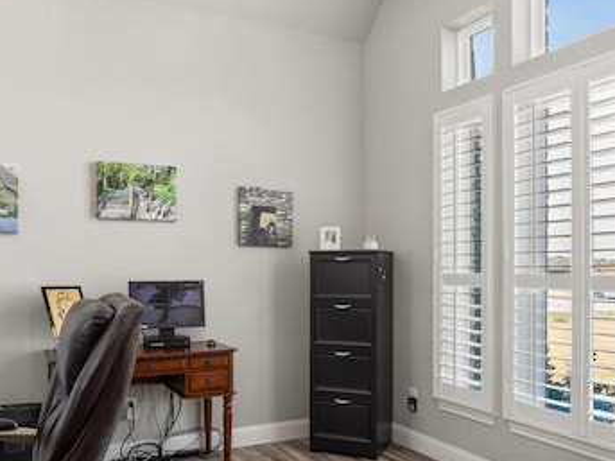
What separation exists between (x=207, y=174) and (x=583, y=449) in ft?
9.33

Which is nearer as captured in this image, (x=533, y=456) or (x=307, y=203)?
(x=533, y=456)

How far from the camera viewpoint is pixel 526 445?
10.4ft

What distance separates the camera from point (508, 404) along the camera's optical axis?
128 inches

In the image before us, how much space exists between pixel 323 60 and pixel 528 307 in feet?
8.16

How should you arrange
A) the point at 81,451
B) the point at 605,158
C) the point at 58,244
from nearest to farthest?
the point at 81,451
the point at 605,158
the point at 58,244

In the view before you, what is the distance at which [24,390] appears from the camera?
3.37 metres

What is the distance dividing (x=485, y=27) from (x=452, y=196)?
112 centimetres

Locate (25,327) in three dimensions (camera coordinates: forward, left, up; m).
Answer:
(3.40, 1.75, -0.60)

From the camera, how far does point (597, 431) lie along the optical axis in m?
2.77

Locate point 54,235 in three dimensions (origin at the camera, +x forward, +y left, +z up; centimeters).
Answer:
(354, 161, -4)

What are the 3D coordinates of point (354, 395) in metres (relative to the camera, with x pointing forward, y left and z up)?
(3.85, -0.31, -1.13)

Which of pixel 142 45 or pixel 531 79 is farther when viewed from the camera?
pixel 142 45

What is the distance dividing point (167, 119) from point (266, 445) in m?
2.43

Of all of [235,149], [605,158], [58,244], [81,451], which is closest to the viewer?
[81,451]

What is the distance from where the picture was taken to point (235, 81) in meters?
4.25

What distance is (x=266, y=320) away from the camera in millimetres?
4226

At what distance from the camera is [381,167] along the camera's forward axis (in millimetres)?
4475

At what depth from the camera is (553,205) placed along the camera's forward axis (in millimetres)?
3084

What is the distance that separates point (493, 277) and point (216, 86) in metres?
2.31

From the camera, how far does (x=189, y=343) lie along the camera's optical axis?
3.55 m

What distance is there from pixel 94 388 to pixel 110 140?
101 inches

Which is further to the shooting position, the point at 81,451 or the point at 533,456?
the point at 533,456
